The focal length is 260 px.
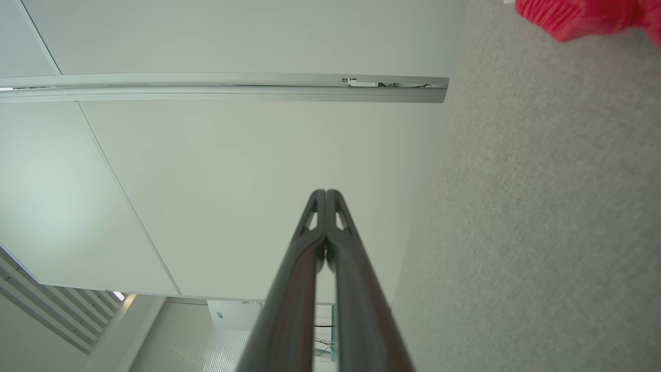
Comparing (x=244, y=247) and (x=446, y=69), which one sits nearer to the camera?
(x=446, y=69)

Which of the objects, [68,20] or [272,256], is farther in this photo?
[272,256]

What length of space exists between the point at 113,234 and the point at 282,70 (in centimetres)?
105.3

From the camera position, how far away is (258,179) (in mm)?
826

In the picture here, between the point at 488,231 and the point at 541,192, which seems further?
the point at 488,231

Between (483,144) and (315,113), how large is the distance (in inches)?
20.02

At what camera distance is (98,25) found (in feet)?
1.93

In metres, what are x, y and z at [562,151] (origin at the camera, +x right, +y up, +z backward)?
(0.143, 0.020, -0.151)

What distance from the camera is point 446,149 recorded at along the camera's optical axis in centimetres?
31.9

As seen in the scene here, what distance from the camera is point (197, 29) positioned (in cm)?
58.7

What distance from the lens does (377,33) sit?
1.849ft

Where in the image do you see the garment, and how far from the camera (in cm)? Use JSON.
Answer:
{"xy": [583, 18], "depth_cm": 8.9}

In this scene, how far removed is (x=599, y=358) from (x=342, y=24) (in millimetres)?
634

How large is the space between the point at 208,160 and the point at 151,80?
0.855 ft

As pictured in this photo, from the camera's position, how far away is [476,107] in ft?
0.82

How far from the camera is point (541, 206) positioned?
0.17 meters

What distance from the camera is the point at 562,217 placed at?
0.492 ft

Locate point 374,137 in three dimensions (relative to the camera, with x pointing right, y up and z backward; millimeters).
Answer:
(123, 128, -707)
